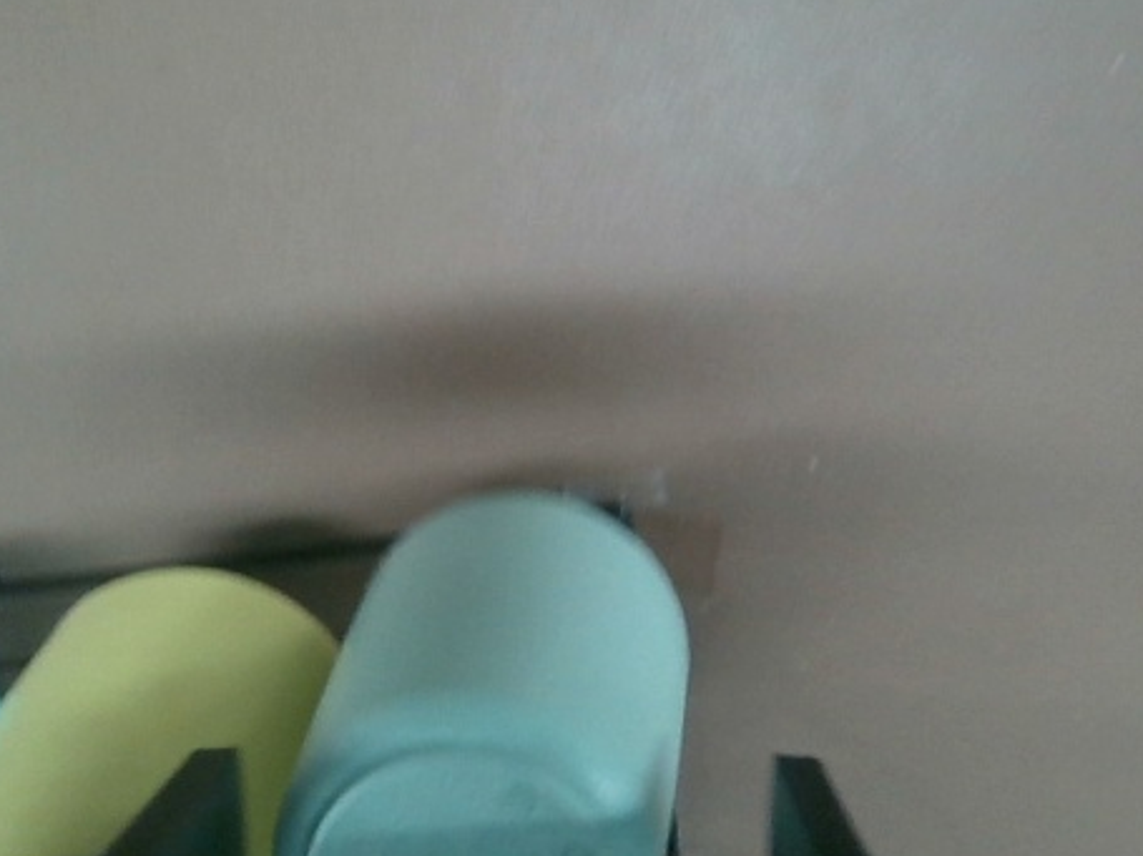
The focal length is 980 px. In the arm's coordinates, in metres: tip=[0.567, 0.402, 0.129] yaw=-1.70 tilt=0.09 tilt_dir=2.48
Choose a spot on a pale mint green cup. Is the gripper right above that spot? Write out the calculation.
Pale mint green cup: pixel (501, 807)
Going straight down, the gripper lands at: (515, 784)
Error right in the picture ≈ 0.000 m
Error up in the picture ≈ 0.008 m (as if seen from straight overhead; perspective puts the point's pixel below the landing spot)
Picture right, in the arm's axes = (cos(yaw), sin(yaw)) = (cos(-1.70), sin(-1.70)) = (-0.129, -0.992)
Picture up, in the arm's axes = (-sin(yaw), cos(yaw)) = (0.992, -0.129)
Move = error right × picture right + error up × picture up = 0.000 × (-0.129, -0.992) + 0.008 × (0.992, -0.129) = (0.008, -0.001) m
Goal = tip + move = (0.567, 0.402) + (0.008, -0.001) = (0.575, 0.401) m
Distance to move = √(0.008² + (-0.001)²) = 0.008 m
Lined up (within 0.02 m)? 0.008 < 0.02, so yes
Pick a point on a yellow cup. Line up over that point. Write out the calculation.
Yellow cup: pixel (99, 741)
Going straight down, the gripper lands at: (515, 784)
Error right in the picture ≈ -0.074 m
Error up in the picture ≈ 0.003 m
Picture right, in the arm's axes = (cos(yaw), sin(yaw)) = (cos(-1.70), sin(-1.70)) = (-0.129, -0.992)
Picture up, in the arm's axes = (-sin(yaw), cos(yaw)) = (0.992, -0.129)
Move = error right × picture right + error up × picture up = -0.074 × (-0.129, -0.992) + 0.003 × (0.992, -0.129) = (0.013, 0.073) m
Goal = tip + move = (0.567, 0.402) + (0.013, 0.073) = (0.580, 0.475) m
Distance to move = √(0.013² + 0.073²) = 0.074 m
Already lined up (within 0.02 m)? 0.074 ≥ 0.02, so no
